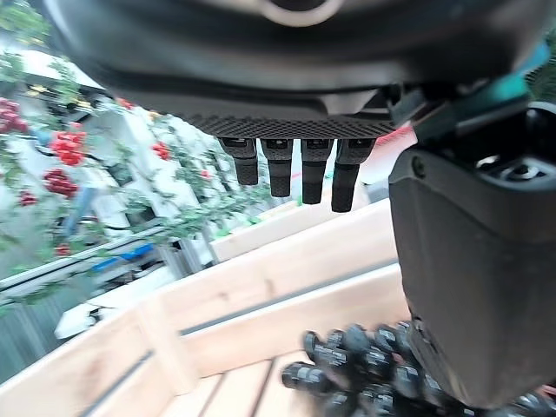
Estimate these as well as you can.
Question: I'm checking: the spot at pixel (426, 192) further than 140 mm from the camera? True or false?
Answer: false

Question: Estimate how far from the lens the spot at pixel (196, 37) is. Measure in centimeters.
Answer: 4.4 cm

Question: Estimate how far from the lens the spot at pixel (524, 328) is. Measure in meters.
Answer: 0.058 m

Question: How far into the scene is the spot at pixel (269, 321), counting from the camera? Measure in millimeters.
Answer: 333 mm

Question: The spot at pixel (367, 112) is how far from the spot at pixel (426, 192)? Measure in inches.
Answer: 0.9 in

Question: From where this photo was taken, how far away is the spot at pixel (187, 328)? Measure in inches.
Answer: 14.0 in

